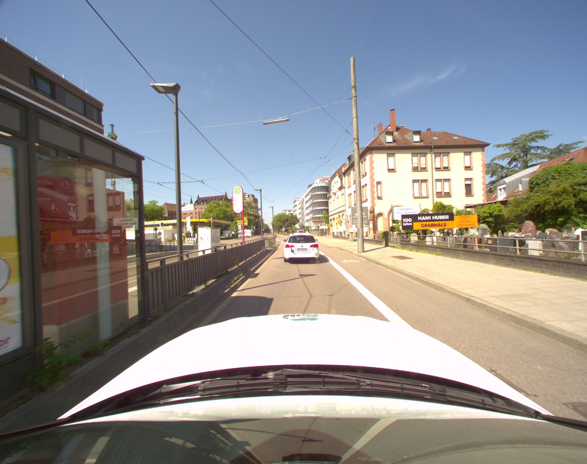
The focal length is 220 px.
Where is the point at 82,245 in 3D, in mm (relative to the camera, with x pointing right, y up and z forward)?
(-2493, -167, 2547)

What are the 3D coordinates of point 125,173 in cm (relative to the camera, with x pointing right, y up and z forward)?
(-267, 87, 340)

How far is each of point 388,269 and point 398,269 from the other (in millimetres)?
505

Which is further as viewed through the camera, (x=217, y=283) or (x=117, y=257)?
(x=217, y=283)

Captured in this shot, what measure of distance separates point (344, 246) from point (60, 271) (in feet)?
56.8

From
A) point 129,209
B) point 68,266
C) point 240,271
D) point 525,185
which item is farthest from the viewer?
point 525,185

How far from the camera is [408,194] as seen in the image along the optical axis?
28.0m

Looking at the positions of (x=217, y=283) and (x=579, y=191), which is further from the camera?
(x=579, y=191)

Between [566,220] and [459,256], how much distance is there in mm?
11152

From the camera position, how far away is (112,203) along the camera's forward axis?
297 cm

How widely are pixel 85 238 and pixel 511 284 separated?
26.1ft

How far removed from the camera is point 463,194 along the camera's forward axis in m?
28.5

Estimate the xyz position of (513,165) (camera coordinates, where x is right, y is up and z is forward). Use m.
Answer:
(60.85, 18.00, 61.88)

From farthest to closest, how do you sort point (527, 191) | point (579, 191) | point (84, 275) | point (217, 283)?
point (527, 191)
point (579, 191)
point (217, 283)
point (84, 275)

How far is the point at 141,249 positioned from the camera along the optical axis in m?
3.47

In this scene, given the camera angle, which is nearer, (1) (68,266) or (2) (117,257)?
(1) (68,266)

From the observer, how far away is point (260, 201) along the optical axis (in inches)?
660

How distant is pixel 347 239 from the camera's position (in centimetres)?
2755

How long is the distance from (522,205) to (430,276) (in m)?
14.1

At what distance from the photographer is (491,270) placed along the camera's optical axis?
650 centimetres

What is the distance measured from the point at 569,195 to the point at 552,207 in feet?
3.32

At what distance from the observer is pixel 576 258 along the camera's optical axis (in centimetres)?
615

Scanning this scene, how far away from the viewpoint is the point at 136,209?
3461mm
